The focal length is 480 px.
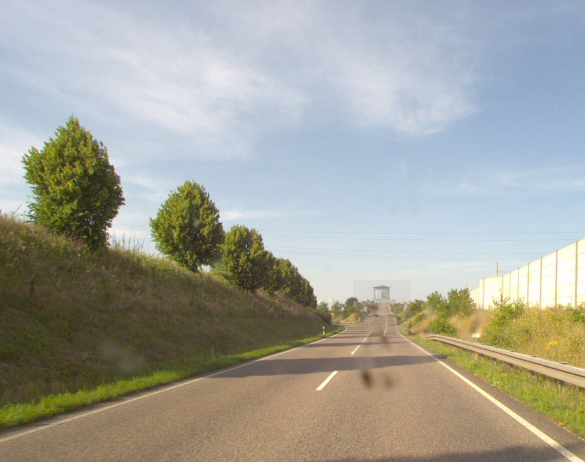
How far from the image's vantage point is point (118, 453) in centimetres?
569

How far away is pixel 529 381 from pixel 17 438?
9653mm

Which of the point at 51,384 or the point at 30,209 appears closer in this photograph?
the point at 51,384

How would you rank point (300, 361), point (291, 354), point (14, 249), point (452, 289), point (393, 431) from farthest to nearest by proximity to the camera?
1. point (452, 289)
2. point (291, 354)
3. point (14, 249)
4. point (300, 361)
5. point (393, 431)

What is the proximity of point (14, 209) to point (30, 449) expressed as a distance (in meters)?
18.6

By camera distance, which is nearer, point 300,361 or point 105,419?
point 105,419

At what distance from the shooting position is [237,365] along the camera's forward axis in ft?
56.5

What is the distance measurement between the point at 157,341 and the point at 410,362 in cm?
1036

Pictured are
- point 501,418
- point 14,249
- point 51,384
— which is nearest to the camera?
point 501,418

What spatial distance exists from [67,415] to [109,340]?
32.2 ft

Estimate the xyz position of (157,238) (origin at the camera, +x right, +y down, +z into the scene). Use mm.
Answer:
(-10468, 914, 41859)

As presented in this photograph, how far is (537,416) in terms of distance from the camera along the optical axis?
646 cm

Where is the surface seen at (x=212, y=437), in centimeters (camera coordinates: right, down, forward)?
(-104, 269, 622)

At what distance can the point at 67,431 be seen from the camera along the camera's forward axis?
23.3ft

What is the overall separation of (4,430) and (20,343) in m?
7.57

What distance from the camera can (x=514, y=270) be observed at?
53814mm

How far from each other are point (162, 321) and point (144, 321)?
75.5 inches

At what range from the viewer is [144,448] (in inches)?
231

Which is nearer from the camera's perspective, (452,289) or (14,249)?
(14,249)

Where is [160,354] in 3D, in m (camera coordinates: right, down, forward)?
(-5.05, 4.84, 19.47)

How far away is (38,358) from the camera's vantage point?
1386 centimetres

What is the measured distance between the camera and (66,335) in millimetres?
16535

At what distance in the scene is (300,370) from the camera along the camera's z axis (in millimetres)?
14728
